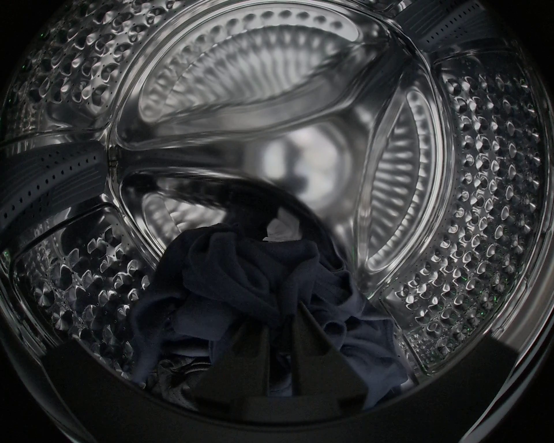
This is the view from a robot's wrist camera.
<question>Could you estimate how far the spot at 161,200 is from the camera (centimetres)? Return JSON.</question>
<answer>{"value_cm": 15.9}</answer>
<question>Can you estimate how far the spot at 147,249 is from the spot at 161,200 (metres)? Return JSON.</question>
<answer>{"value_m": 0.080}</answer>
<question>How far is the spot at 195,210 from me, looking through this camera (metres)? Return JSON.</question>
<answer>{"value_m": 0.169}</answer>
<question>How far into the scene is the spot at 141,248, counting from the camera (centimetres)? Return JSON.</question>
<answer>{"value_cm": 16.7}</answer>
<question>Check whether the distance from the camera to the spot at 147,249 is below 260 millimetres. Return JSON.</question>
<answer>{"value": true}</answer>
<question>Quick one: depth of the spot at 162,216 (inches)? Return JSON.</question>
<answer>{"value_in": 6.7}</answer>
